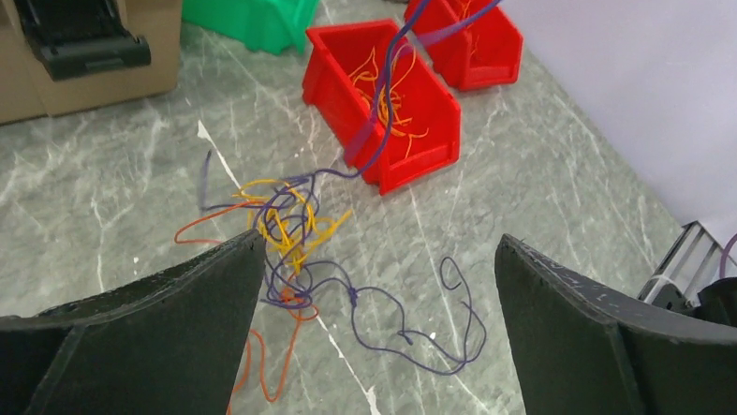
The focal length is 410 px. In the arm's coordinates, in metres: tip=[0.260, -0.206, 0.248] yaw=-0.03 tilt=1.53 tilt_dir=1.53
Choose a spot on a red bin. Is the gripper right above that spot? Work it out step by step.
Red bin: pixel (348, 54)
Where the gripper would land: (270, 373)
Error right in the picture: about 0.011 m
Error up in the picture: about 0.332 m
Picture right, in the arm's axes = (cos(yaw), sin(yaw)) = (cos(-0.03), sin(-0.03)) = (1.000, -0.030)
Picture up, in the arm's axes = (-sin(yaw), cos(yaw)) = (0.030, 1.000)
Move = error right * picture right + error up * picture up = 0.011 * (1.000, -0.030) + 0.332 * (0.030, 1.000) = (0.021, 0.332) m
Target = tip + move = (0.260, -0.206) + (0.021, 0.332) = (0.281, 0.126) m
Length of the move = sqrt(0.021^2 + 0.332^2) = 0.333 m
Lined up (within 0.02 m)? 0.333 >= 0.02, so no
